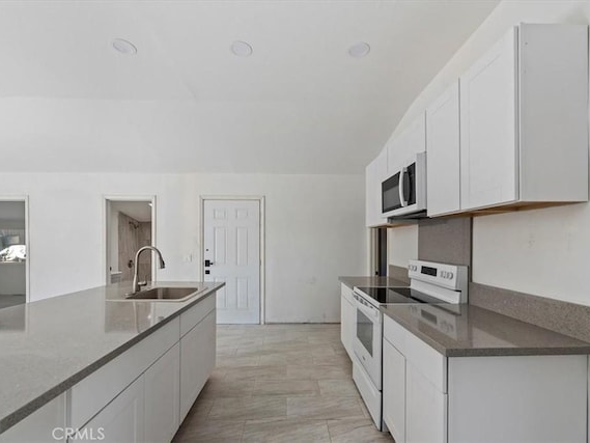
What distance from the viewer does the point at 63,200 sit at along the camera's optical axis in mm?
4983

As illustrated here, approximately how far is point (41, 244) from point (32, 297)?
31.9 inches

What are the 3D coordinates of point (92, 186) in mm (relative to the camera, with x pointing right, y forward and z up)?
(-3052, 5010, 532)

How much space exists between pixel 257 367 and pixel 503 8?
350 centimetres

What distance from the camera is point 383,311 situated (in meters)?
2.09

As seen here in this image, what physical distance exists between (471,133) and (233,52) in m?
2.04

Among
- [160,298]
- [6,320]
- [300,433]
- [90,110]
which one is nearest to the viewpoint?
[6,320]

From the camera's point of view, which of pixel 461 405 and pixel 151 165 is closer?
pixel 461 405

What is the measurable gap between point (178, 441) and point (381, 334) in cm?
148

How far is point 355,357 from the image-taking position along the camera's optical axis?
2892 millimetres

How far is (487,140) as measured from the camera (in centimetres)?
148

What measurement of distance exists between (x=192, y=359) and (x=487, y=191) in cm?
211

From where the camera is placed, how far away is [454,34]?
96.0 inches

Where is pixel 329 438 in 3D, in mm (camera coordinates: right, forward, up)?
(227, 2189, -1432)

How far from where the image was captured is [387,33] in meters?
2.52

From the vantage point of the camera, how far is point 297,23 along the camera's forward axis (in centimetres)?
245

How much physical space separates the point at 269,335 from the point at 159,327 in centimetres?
301

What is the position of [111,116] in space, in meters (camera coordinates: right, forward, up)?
(-2.13, 3.85, 1.22)

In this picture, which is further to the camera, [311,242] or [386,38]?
[311,242]

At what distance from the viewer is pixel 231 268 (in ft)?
16.7

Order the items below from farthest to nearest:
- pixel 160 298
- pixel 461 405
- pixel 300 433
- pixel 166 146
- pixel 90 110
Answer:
pixel 166 146, pixel 90 110, pixel 160 298, pixel 300 433, pixel 461 405

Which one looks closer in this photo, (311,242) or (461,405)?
(461,405)

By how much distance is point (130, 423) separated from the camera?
1422mm
